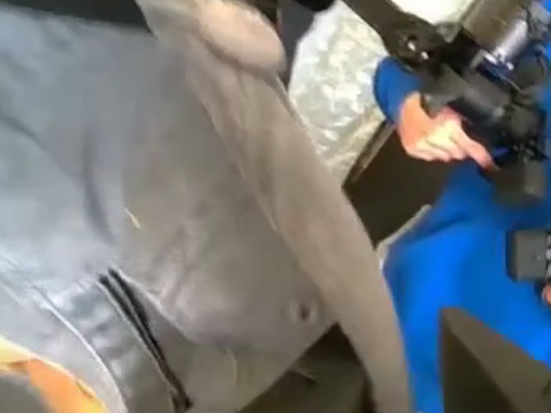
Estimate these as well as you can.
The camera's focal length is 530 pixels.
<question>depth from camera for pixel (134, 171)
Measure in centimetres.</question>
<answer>around 15.3 centimetres</answer>
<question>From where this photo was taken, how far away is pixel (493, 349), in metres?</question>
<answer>around 0.078 metres</answer>
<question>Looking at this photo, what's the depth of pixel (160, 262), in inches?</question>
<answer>around 6.0 inches</answer>
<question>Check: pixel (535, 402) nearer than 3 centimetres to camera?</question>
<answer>nope</answer>
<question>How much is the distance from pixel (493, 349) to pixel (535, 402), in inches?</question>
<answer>around 0.7 inches</answer>
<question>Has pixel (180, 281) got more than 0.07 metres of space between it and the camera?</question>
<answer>yep</answer>
